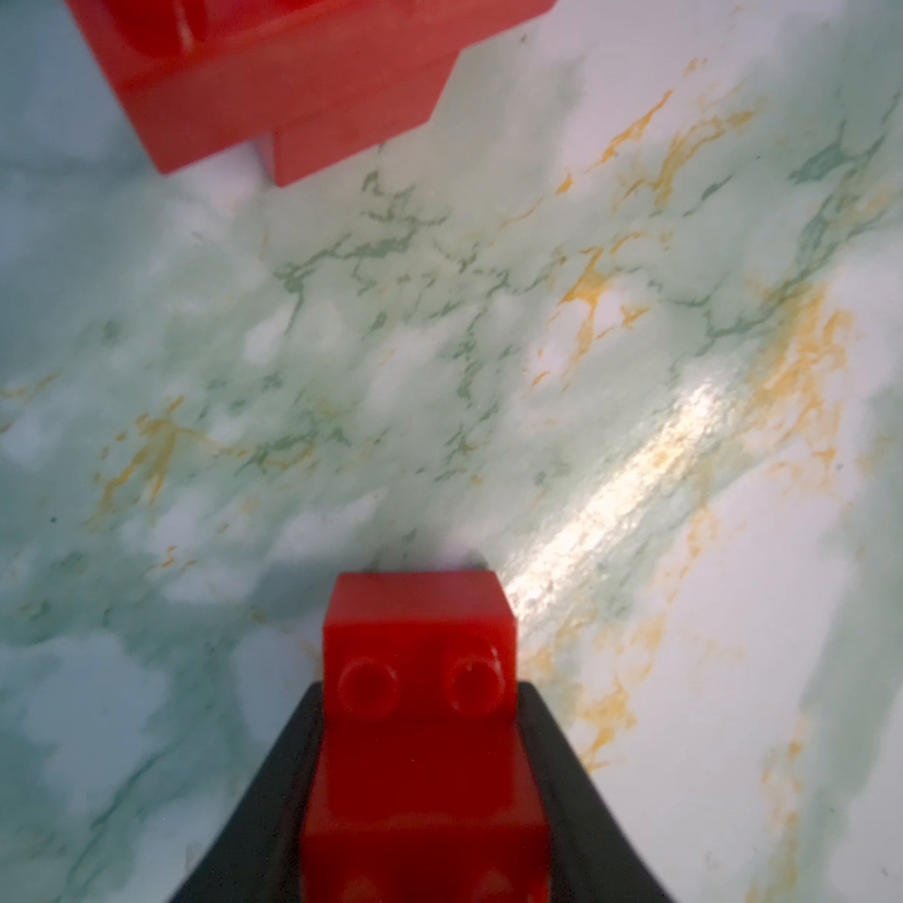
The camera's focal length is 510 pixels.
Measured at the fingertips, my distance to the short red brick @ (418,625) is 25 mm.
